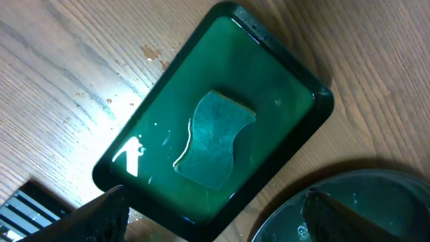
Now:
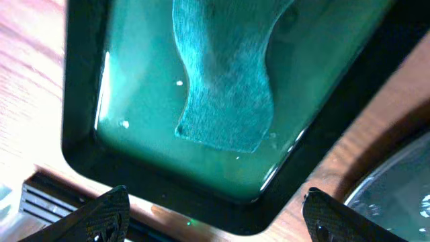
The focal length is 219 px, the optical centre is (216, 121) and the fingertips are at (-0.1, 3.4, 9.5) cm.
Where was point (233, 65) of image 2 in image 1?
[220, 142]
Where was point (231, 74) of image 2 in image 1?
[218, 146]
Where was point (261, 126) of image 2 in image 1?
[225, 175]
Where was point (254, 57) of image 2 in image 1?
[230, 140]
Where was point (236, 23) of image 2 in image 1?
[227, 123]
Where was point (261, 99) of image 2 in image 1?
[228, 160]
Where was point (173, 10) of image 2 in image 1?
[197, 108]
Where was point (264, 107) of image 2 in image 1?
[229, 164]
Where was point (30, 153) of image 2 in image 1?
[33, 165]
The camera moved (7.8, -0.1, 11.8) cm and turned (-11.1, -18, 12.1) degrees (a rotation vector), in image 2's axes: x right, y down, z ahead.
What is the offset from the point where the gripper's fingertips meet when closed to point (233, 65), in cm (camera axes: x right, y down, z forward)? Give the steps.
Same point in image 1: (220, 142)
Lens distortion: small
Without the rotation = (220, 142) rotated by (11.1, 18, -12.1) degrees = (291, 90)
Parallax in x = 291 - 233 = 58 px
Pixels from centre = 291 - 216 = 75 px
Depth = (focal length × move right - pixels from centre × move ahead) / parallax = (219 × 7.8 - 75 × 11.8) / 58 = (1708.2 - 885) / 58 = 823.2 / 58 = 14.2 cm
Right of the camera = (x - centre x) × depth / focal length = (233 - 216) × 14.2 / 219 = 1.1 cm
Down from the camera = (y - centre y) × depth / focal length = (65 - 121) × 14.2 / 219 = -3.6 cm
Offset = (right, down, depth) - fingertips = (1.1, -3.6, 14.2) - (-0.1, 3.4, 9.5) = (1.2, -7.0, 4.7) cm
Between the fingers? no
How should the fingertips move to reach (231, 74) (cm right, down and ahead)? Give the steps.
Same point in image 1: (218, 146)
Lens distortion: small
Without the rotation = (218, 146) rotated by (11.1, 18, -12.1) degrees = (290, 95)
Parallax in x = 290 - 231 = 59 px
Pixels from centre = 290 - 216 = 74 px
Depth = (focal length × move right - pixels from centre × move ahead) / parallax = (219 × 7.8 - 74 × 11.8) / 59 = (1708.2 - 873.2) / 59 = 835 / 59 = 14.2 cm
Right of the camera = (x - centre x) × depth / focal length = (231 - 216) × 14.2 / 219 = 1.0 cm
Down from the camera = (y - centre y) × depth / focal length = (74 - 121) × 14.2 / 219 = -3.0 cm
Offset = (right, down, depth) - fingertips = (1.0, -3.0, 14.2) - (-0.1, 3.4, 9.5) = (1.1, -6.4, 4.7) cm
Between the fingers? no
